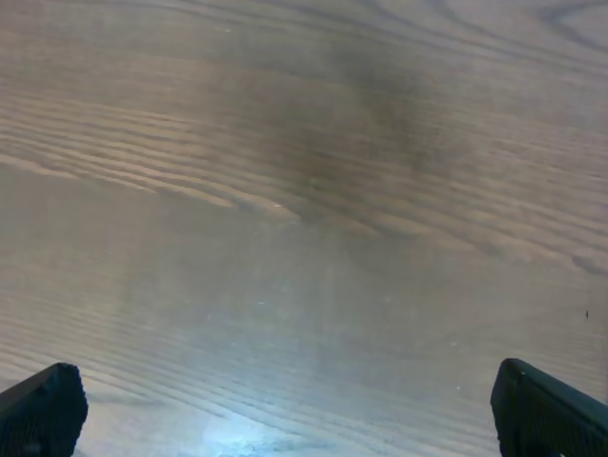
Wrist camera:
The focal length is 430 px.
distance from camera to point <307, 107> (inches): 16.5
point <29, 156> z distance from camera (inches): 16.1
distance camera to point <254, 100> (inches): 16.6
point <508, 9> observed depth (inches): 17.4
point <129, 115> depth from viewpoint (inches): 16.5
measured depth of point <248, 213> (inches): 15.6
depth at point <579, 229> (inches): 15.6
